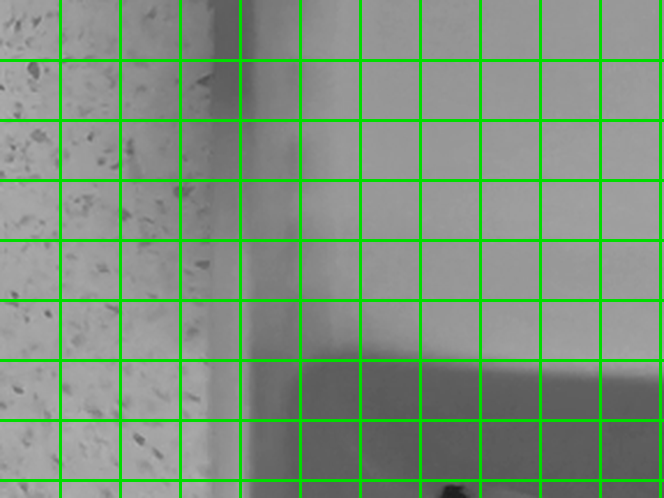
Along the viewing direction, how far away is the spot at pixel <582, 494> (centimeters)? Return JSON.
{"result_cm": 20.2}
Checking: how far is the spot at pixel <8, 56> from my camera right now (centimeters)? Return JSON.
{"result_cm": 17.6}
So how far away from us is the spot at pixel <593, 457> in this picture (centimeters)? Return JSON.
{"result_cm": 19.9}
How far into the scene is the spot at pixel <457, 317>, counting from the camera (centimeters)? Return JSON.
{"result_cm": 19.0}
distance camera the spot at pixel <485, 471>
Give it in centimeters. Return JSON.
{"result_cm": 20.0}
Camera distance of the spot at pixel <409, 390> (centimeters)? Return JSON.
{"result_cm": 19.5}
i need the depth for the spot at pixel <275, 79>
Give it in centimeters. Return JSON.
{"result_cm": 17.3}
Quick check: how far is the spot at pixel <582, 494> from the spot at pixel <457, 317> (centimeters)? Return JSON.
{"result_cm": 4.8}
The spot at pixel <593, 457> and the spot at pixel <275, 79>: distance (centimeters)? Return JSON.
{"result_cm": 10.3}
